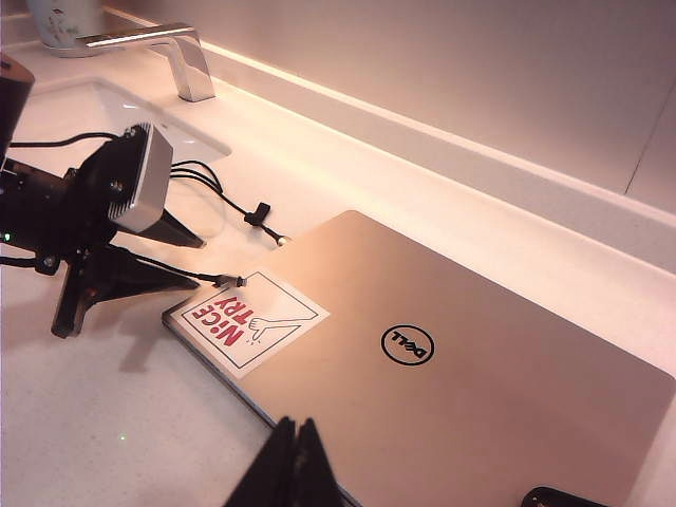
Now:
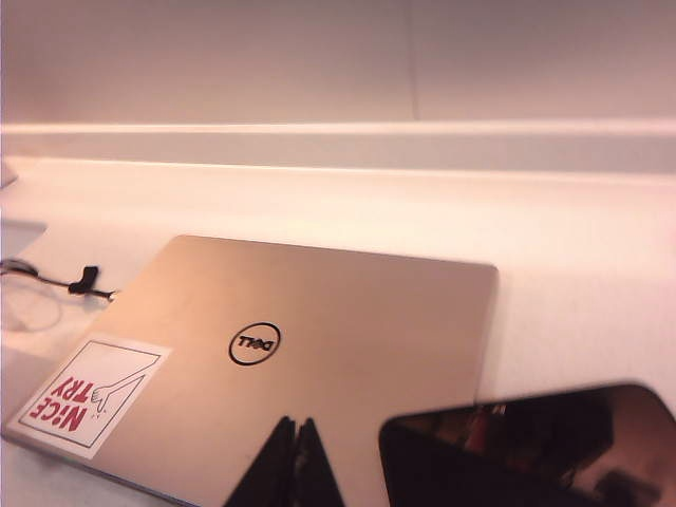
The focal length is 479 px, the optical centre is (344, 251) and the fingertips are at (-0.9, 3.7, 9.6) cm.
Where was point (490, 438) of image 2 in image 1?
out of view
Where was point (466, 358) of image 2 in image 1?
[626, 462]
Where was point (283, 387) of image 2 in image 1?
[426, 399]
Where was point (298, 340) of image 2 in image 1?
[449, 361]
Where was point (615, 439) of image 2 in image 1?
out of view
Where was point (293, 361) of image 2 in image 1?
[440, 379]
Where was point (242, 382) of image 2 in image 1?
[387, 376]
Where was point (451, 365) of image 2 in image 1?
[608, 462]
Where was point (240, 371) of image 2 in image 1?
[388, 364]
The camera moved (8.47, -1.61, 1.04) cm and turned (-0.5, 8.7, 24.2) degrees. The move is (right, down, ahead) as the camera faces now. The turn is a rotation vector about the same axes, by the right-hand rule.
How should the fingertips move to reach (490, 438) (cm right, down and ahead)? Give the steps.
Match in image 1: out of view, so can't triangulate
Estimated depth ≈ 27.9 cm
Right of the camera = (x − centre x) × depth / focal length = (490 − 344) × 27.9 / 479 = 8.5 cm
Down from the camera = (y − centre y) × depth / focal length = (438 − 251) × 27.9 / 479 = 10.9 cm
From the fingertips = (right, down, depth) − fingertips = (8.5, 10.9, 27.9) − (-0.9, 3.7, 9.6) = (9.4, 7.2, 18.3) cm
If I closed now, would that point be between the fingertips? no
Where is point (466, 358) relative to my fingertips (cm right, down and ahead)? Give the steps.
Match in image 1: (626, 462)
Lens distortion: small
Without the rotation = (626, 462) rotated by (0.5, -8.7, -24.2) degrees = (590, 332)
Parallax in x = 590 − 466 = 124 px
Pixels from centre = 590 − 344 = 246 px
Depth = (focal length × move right − pixels from centre × move ahead) / parallax = (479 × 8.47 − 246 × 1.04) / 124 = (4057.13 − 255.84) / 124 = 3801.29 / 124 = 30.7 cm
Right of the camera = (x − centre x) × depth / focal length = (466 − 344) × 30.7 / 479 = 7.8 cm
Down from the camera = (y − centre y) × depth / focal length = (358 − 251) × 30.7 / 479 = 6.9 cm
From the fingertips = (right, down, depth) − fingertips = (7.8, 6.9, 30.7) − (-0.9, 3.7, 9.6) = (8.7, 3.2, 21.1) cm
If I closed now, would that point be between the fingertips? no
